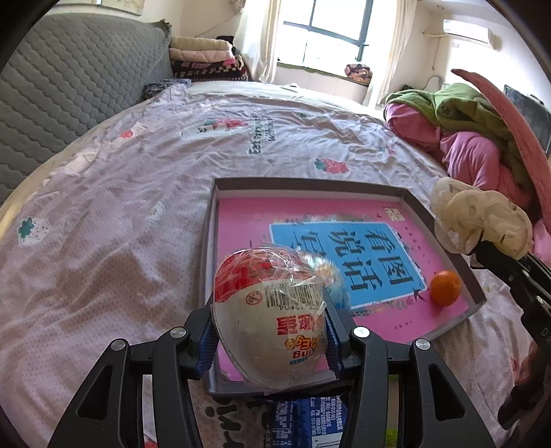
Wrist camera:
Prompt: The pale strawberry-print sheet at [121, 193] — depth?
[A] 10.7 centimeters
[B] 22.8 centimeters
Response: B

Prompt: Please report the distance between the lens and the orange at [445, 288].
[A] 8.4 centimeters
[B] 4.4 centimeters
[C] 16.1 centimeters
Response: C

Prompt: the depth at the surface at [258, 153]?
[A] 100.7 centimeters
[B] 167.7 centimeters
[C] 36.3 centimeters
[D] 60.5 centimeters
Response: C

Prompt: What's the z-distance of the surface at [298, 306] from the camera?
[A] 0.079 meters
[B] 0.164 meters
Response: A

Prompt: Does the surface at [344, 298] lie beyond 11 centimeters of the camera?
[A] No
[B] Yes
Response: B

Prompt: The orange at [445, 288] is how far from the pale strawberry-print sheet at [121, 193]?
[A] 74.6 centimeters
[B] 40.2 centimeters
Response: B

